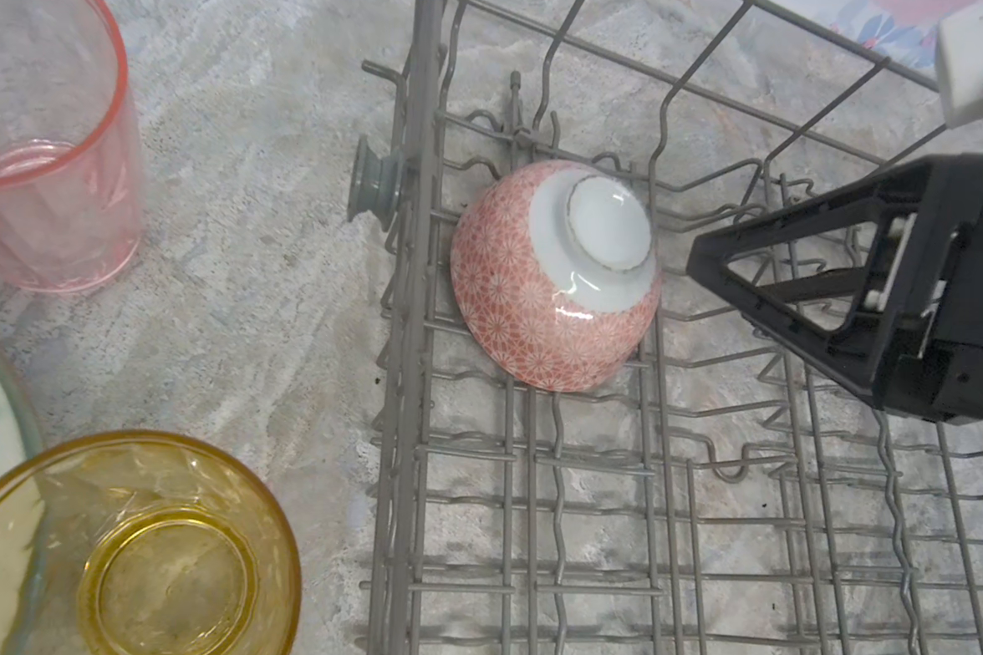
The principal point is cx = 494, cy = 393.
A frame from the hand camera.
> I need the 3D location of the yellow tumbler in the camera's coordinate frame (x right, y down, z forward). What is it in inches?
(-5.6, 2.7, 8.3)
